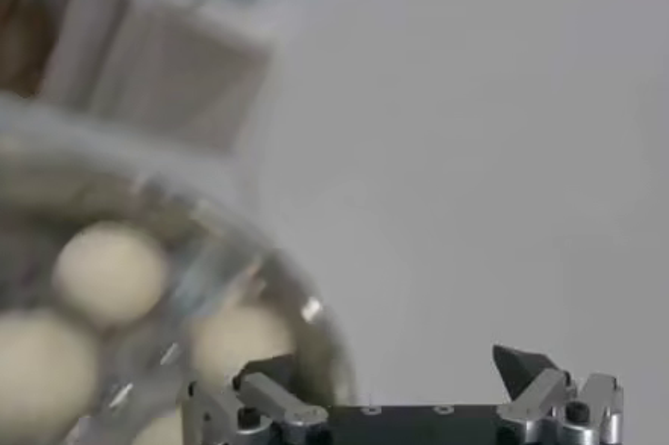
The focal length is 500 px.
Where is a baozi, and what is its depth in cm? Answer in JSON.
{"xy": [109, 271], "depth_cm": 35.4}
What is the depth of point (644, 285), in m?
0.43
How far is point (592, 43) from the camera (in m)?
0.49
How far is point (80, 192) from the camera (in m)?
0.36
